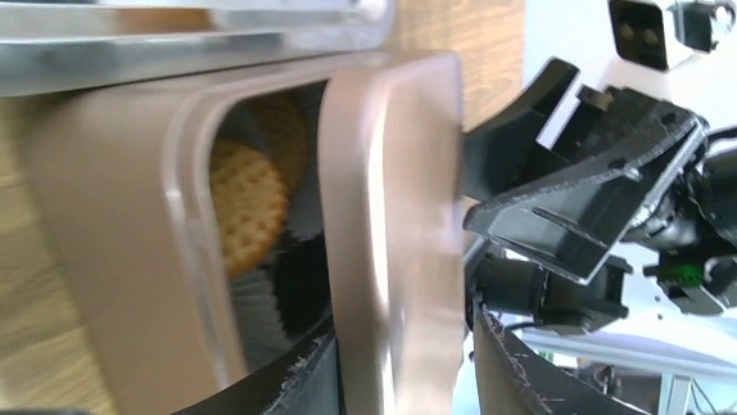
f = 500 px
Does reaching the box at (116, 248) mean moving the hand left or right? left
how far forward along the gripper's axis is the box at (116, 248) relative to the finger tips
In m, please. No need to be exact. 0.01
